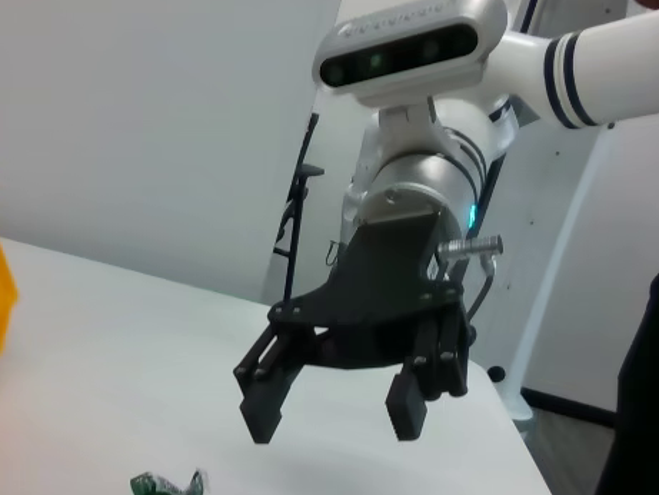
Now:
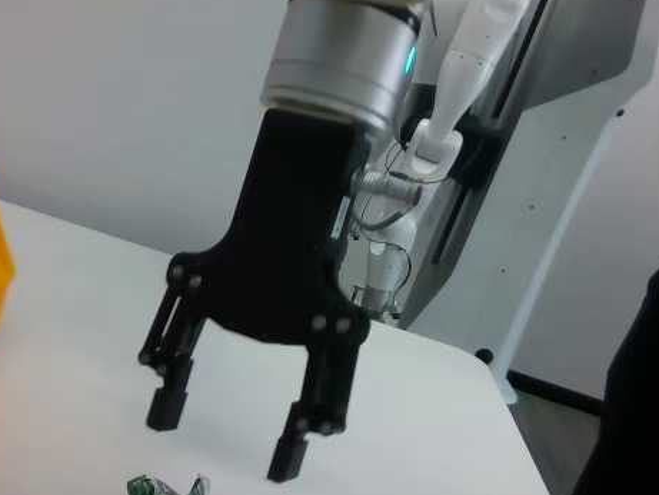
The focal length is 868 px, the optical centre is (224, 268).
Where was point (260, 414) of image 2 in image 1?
hidden
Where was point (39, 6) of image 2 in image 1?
[32, 51]
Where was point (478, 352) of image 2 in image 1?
[490, 370]
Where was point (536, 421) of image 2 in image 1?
[555, 437]
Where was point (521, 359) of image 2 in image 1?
[533, 376]
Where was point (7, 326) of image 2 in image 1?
[14, 351]
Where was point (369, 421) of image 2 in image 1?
[367, 422]
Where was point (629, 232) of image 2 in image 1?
[633, 243]
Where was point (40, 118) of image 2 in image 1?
[39, 157]
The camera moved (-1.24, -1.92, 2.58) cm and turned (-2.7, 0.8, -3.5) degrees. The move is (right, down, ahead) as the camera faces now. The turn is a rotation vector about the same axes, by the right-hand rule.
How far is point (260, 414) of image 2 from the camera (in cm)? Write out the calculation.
Match in image 1: hidden, so can't triangulate
Depth ≈ 55.6 cm
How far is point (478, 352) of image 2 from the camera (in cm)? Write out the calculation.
Match in image 1: (490, 370)
Lens distortion: small
Corrected for the turn = (490, 370) rotated by (2.7, -0.8, 3.5) degrees = (470, 344)
Shift in x = 470 - 478 = -8 px, too small to triangulate
Depth ≈ 200.8 cm
